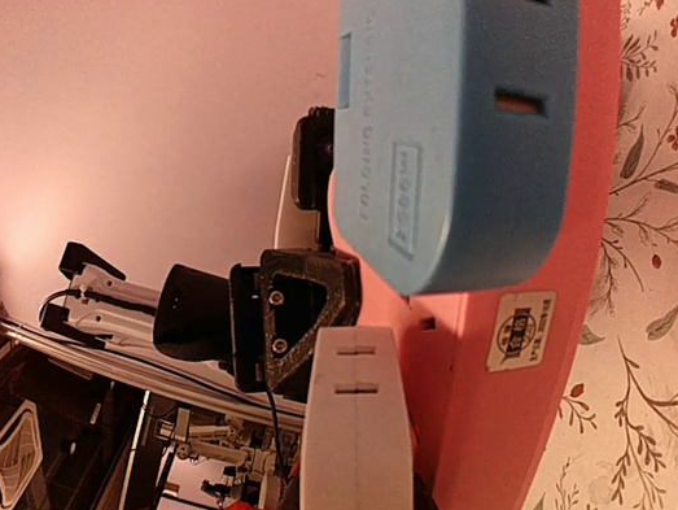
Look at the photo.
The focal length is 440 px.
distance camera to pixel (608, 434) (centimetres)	18
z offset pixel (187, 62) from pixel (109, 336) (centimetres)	20
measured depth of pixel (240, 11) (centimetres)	58
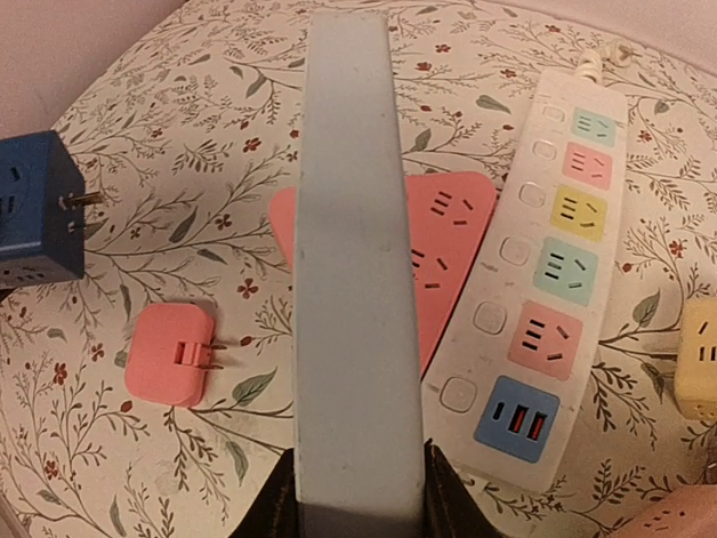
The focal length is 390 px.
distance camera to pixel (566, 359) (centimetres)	17
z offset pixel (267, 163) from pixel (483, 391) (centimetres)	13
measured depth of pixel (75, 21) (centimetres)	42
